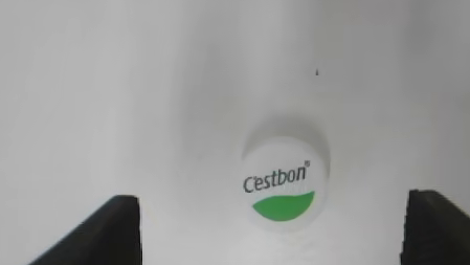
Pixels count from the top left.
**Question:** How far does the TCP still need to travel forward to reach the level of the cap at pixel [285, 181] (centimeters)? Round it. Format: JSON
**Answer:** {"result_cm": 5}

